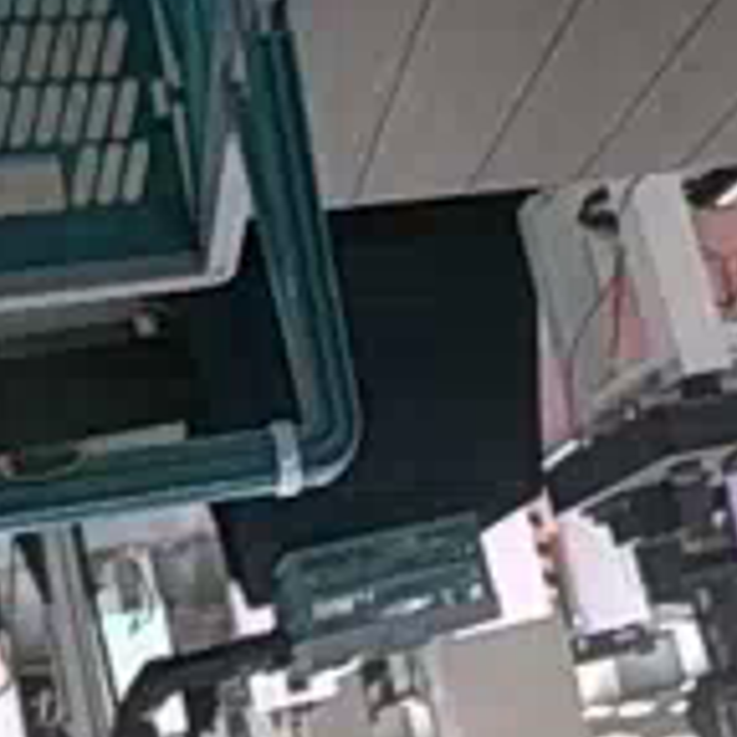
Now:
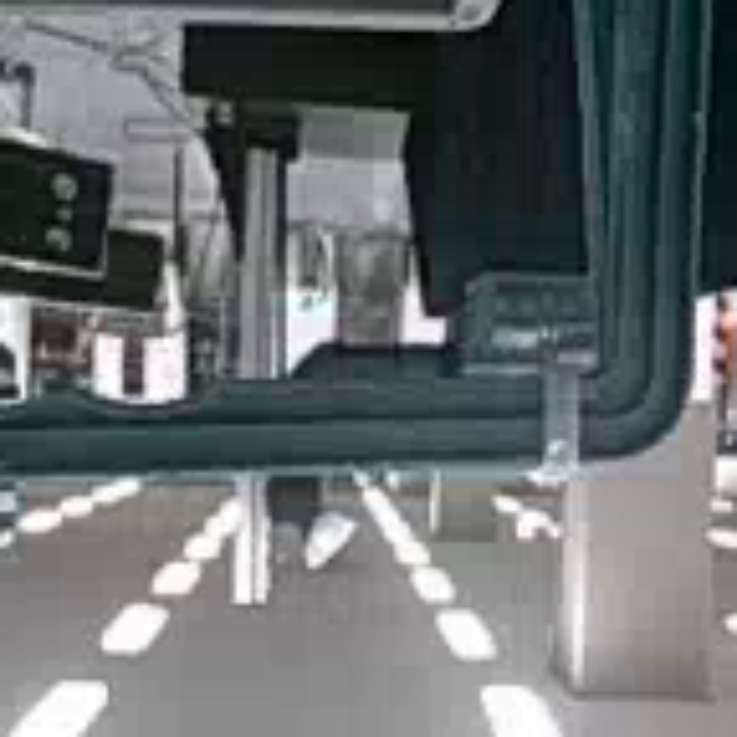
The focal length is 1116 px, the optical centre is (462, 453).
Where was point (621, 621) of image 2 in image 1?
out of view
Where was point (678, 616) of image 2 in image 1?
out of view
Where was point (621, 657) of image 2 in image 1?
out of view
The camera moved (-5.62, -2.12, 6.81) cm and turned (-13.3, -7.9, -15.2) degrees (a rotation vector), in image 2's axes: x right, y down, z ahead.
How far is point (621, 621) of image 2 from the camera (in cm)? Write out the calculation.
In image 1: out of view, so can't triangulate
Estimated depth ≈ 502.9 cm
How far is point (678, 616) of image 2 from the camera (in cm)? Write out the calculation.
In image 1: out of view, so can't triangulate
Estimated depth ≈ 503.3 cm
